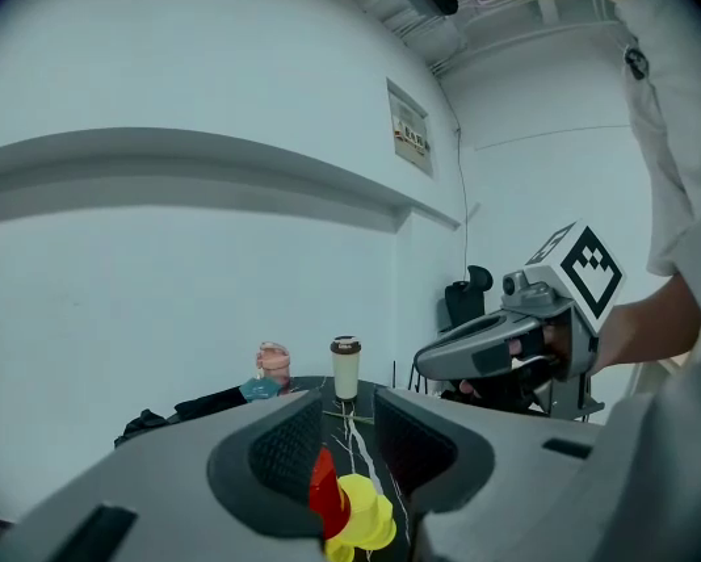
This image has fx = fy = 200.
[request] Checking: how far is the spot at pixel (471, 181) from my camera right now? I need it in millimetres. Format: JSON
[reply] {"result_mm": 1378}
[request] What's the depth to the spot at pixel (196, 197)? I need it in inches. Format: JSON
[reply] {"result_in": 19.6}
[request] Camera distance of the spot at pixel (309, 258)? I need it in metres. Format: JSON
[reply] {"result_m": 0.771}
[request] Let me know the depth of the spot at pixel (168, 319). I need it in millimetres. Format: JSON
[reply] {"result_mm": 450}
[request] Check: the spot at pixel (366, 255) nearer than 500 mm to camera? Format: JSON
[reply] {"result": false}
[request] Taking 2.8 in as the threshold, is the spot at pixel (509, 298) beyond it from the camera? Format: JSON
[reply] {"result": true}
